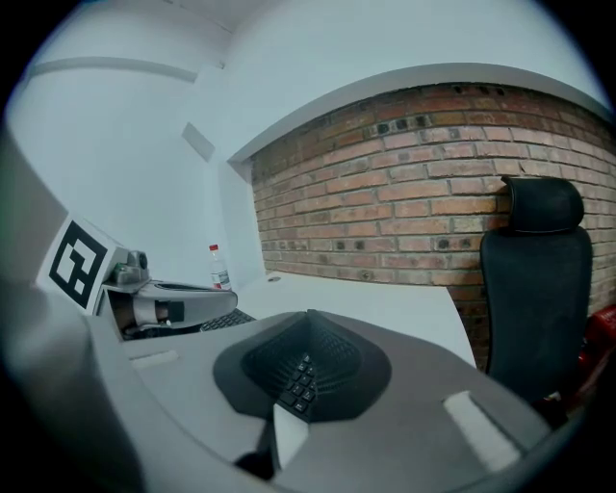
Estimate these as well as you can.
pixel <411, 279> distance from lens (centimetres)	44.3
nearest to cam (pixel <410, 230>|pixel <216, 133>)	pixel <410, 230>
viewer distance to pixel <222, 208> (centimetres)	68.9
measured depth of pixel <399, 182> (centimetres)	41.5
